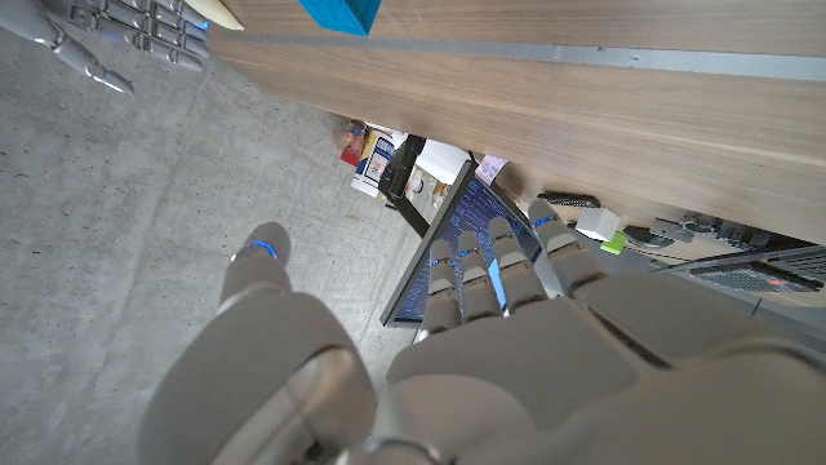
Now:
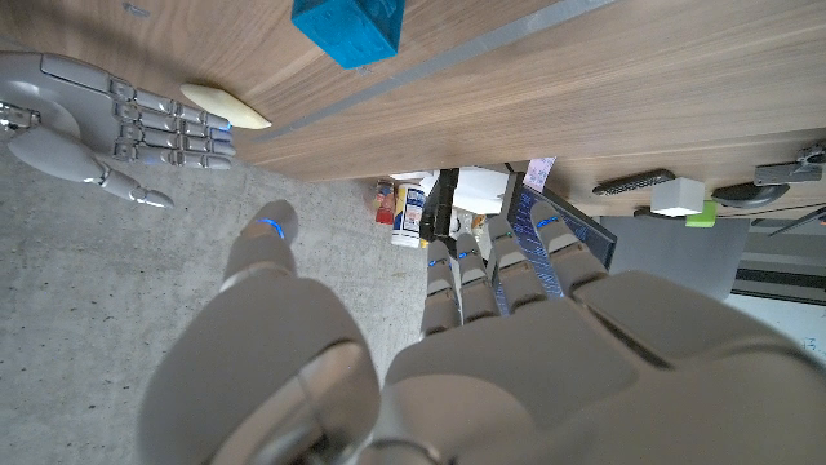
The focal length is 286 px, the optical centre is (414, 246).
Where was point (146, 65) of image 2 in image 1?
out of view
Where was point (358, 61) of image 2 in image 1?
[332, 26]
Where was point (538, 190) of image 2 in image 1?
[487, 183]
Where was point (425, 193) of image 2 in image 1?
[394, 146]
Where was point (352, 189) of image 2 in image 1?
[323, 118]
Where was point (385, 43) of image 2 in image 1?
[357, 24]
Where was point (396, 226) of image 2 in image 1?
[359, 170]
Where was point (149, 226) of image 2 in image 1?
[81, 88]
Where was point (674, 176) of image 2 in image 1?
[599, 205]
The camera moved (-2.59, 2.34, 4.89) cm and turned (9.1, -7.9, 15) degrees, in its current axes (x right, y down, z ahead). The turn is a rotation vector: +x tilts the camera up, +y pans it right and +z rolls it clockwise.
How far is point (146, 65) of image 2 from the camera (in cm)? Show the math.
Same point in image 1: out of view, so can't triangulate
Estimated depth ≈ 39.3 cm
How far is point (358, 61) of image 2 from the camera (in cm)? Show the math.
Same point in image 1: (332, 26)
Lens distortion: small, but non-square pixels can throw off triangulation
Estimated depth ≈ 22.7 cm
